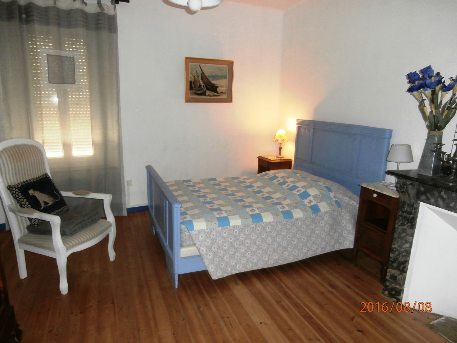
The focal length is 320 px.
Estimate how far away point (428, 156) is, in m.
2.264
